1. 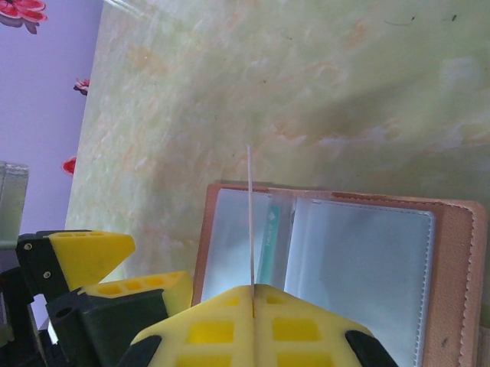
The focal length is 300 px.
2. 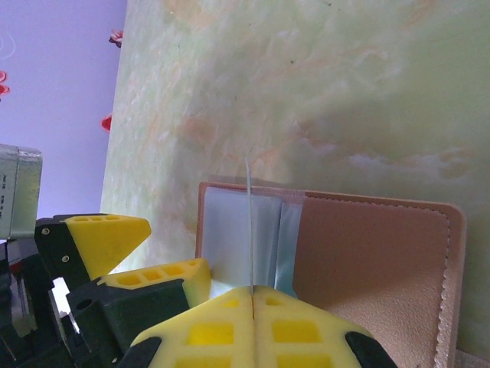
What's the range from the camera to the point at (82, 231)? 22.4 centimeters.
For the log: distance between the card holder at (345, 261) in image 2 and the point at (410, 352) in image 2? 3.4 centimeters.
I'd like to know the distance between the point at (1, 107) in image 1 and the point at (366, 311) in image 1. 68.8 centimeters.
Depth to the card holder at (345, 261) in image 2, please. 11.2 centimeters.
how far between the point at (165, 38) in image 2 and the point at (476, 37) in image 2 31.5 centimeters.
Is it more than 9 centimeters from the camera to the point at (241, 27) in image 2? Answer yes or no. Yes.
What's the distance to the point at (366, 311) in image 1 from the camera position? 12.5 centimeters.
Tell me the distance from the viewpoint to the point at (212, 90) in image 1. 24.4 centimeters.
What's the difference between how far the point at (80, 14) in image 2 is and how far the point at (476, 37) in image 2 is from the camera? 48.4 centimeters.
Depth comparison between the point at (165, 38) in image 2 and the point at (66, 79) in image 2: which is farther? The point at (66, 79) in image 2.
